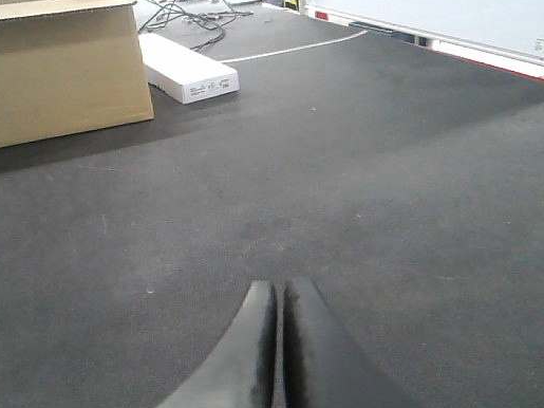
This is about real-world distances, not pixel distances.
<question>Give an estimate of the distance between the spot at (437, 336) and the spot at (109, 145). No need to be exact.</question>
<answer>Roughly 690 mm.</answer>
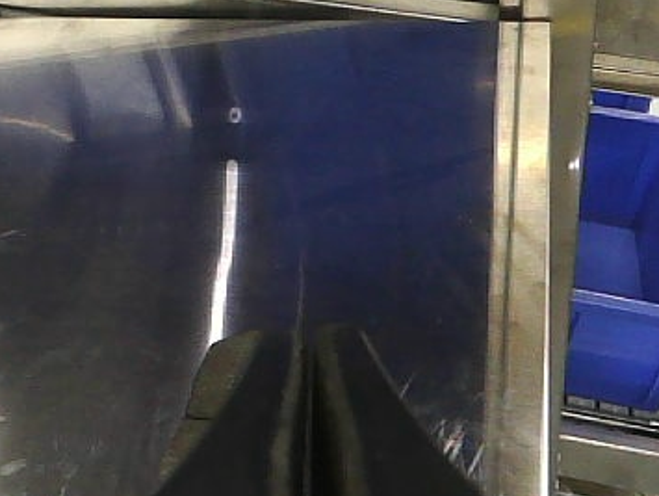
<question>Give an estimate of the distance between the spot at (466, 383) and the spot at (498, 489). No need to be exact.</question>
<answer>Roughly 51 mm.</answer>
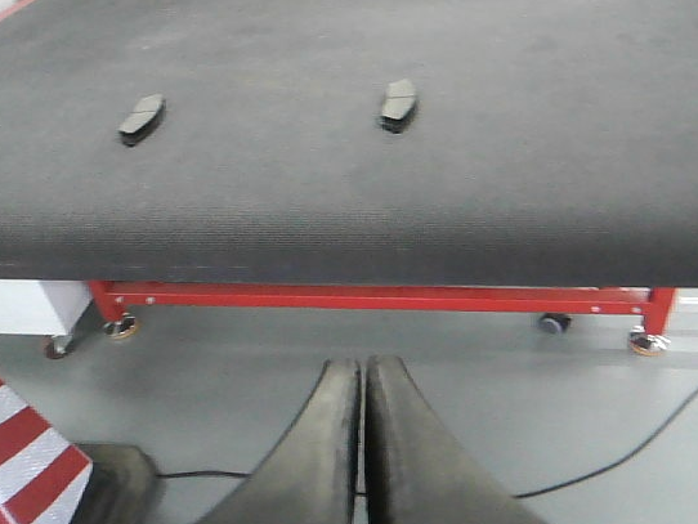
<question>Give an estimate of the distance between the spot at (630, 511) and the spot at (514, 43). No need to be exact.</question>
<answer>Roughly 870 mm.</answer>
